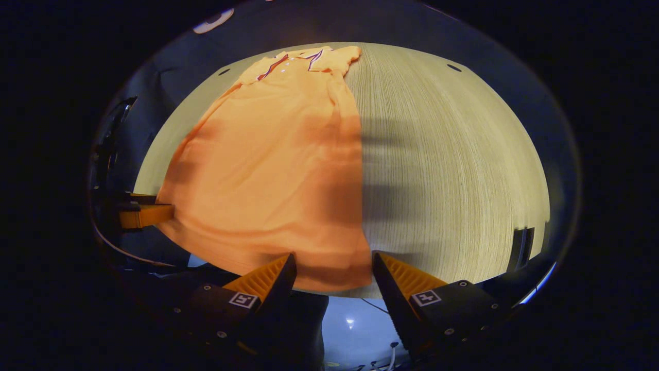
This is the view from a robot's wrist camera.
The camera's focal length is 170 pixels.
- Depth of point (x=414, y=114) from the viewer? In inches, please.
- Roughly 6.9 in
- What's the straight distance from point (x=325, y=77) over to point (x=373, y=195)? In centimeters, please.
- Roughly 24.0 cm
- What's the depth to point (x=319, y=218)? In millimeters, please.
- Roughly 141 mm
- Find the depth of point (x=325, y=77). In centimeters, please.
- Roughly 22.1 cm
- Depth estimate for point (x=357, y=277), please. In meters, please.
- Roughly 0.124 m
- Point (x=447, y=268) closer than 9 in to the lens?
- Yes
